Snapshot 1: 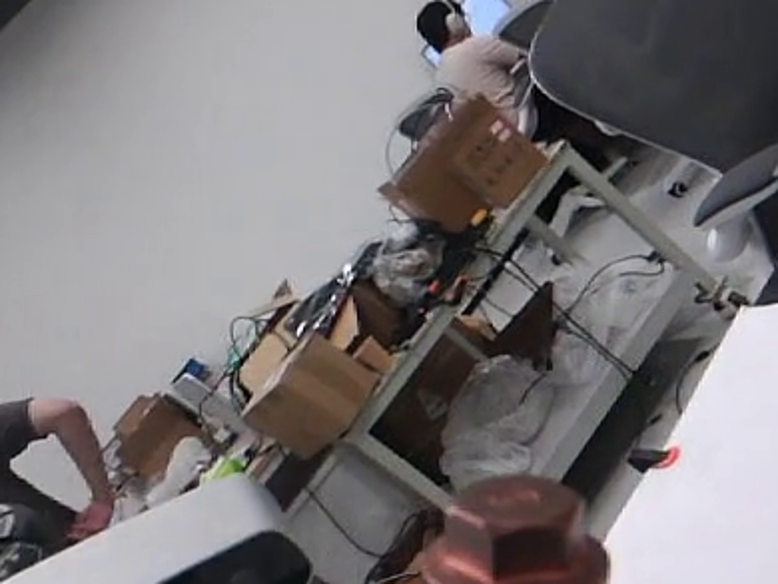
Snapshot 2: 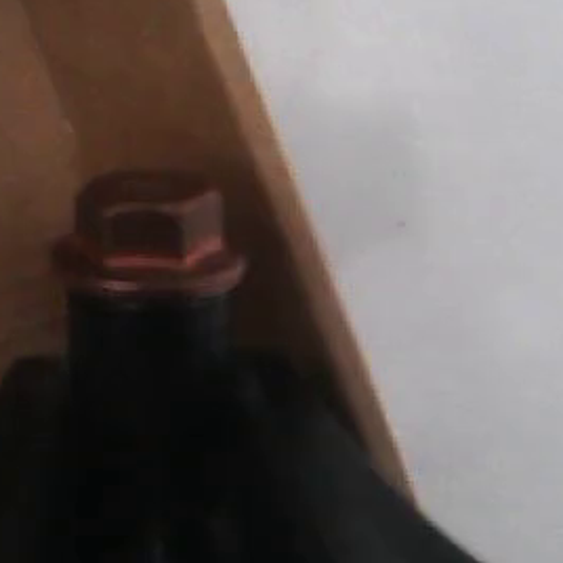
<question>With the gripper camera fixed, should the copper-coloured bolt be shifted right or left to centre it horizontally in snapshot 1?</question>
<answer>left</answer>
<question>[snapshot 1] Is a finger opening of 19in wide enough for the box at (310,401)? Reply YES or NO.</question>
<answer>YES</answer>
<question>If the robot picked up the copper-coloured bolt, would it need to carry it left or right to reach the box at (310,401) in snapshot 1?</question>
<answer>left</answer>
